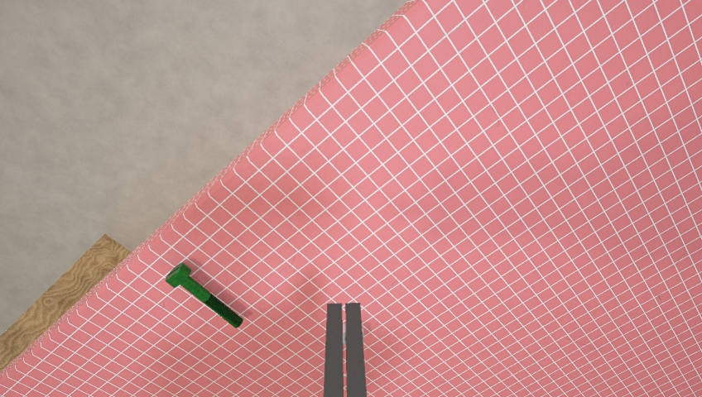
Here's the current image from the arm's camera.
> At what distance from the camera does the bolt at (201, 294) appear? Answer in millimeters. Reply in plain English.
The bolt at (201, 294) sits 178 mm from the camera.
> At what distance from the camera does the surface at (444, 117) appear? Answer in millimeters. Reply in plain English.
The surface at (444, 117) sits 154 mm from the camera.
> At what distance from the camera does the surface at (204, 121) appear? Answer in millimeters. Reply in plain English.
The surface at (204, 121) sits 1056 mm from the camera.
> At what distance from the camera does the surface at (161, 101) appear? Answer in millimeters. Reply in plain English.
The surface at (161, 101) sits 1022 mm from the camera.
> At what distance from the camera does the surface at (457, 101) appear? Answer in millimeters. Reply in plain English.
The surface at (457, 101) sits 152 mm from the camera.
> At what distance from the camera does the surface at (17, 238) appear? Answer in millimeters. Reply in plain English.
The surface at (17, 238) sits 1185 mm from the camera.
